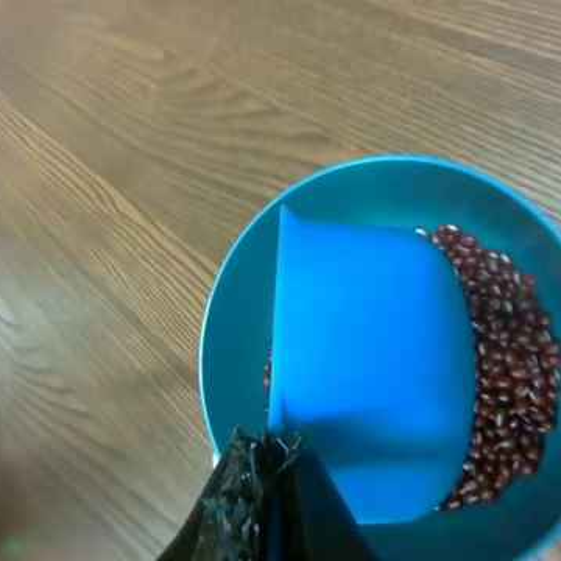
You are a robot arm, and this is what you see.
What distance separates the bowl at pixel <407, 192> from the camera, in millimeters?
That's 224 mm.
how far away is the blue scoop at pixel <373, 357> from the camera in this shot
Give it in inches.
The camera is 4.2 in from the blue scoop at pixel <373, 357>.
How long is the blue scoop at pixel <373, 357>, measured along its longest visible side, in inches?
Approximately 2.8 in.
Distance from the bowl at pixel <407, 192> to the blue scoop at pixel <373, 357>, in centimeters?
Around 13.5 cm.
